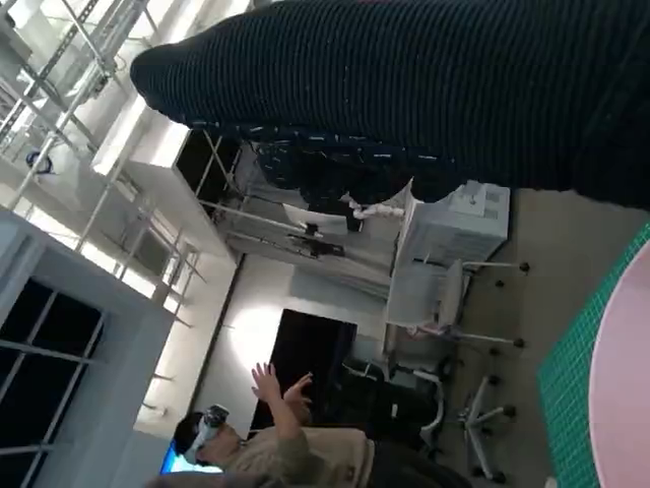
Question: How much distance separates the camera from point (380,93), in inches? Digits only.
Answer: 3.5

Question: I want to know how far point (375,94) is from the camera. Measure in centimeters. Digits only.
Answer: 8.8

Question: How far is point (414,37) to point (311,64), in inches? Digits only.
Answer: 0.9

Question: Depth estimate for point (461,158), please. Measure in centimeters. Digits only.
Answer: 8.7

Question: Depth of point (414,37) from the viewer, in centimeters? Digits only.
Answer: 8.4

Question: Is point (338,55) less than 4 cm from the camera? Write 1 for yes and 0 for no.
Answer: 0

